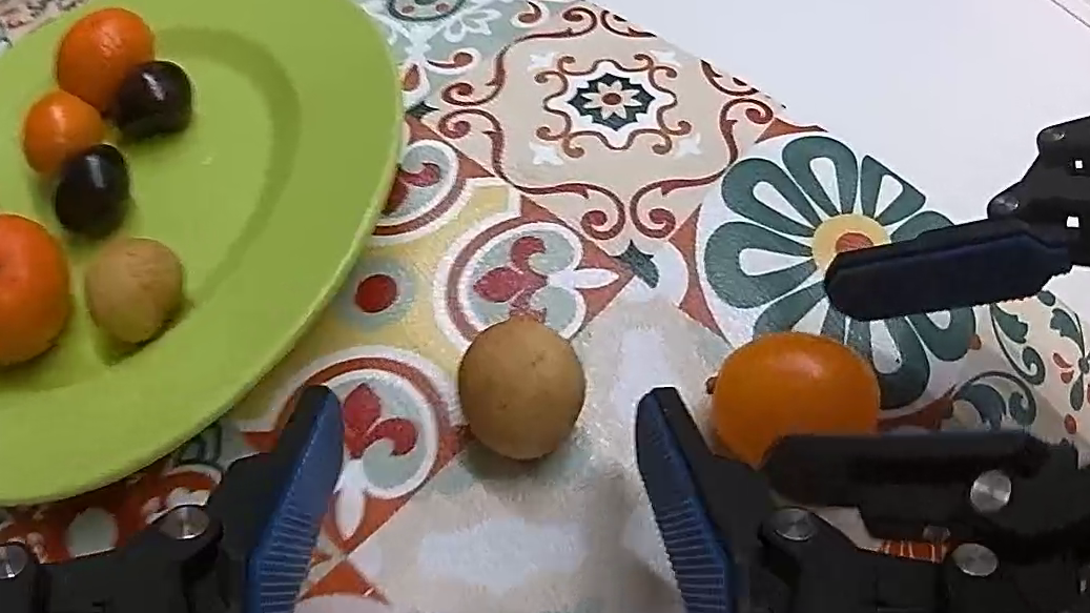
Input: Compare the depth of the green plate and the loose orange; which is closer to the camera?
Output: loose orange
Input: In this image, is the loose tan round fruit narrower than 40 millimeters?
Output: Yes
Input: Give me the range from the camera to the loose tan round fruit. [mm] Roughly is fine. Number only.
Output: 126
